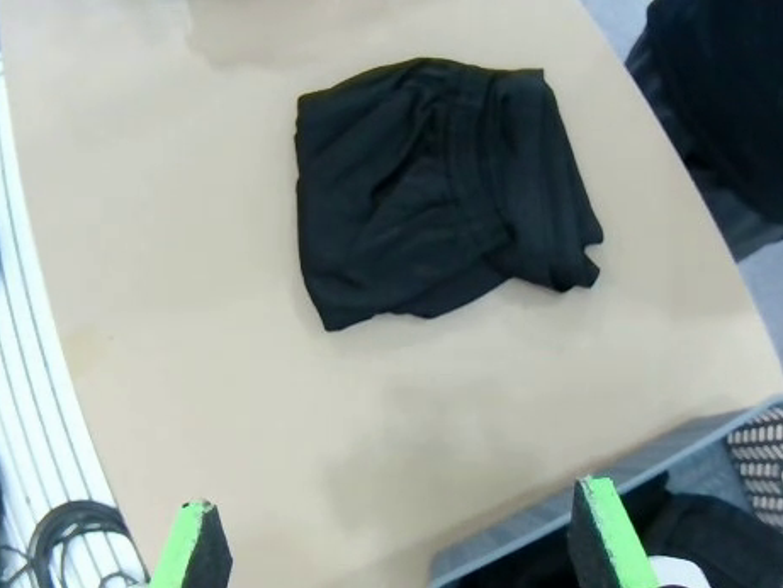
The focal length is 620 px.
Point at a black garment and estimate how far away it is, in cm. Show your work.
Position in the image: (439, 180)
Opposite edges: (299, 213), (573, 159)
Span in the image = sqrt((573 - 299)^2 + (213 - 159)^2) = 279 px
Physical span ≈ 24.0 cm
Distance = focal length * physical span / span in the image = 620 * 24.0 / 279 = 53.3 cm
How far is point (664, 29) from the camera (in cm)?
63.7
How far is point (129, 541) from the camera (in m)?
0.595
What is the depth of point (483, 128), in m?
0.502
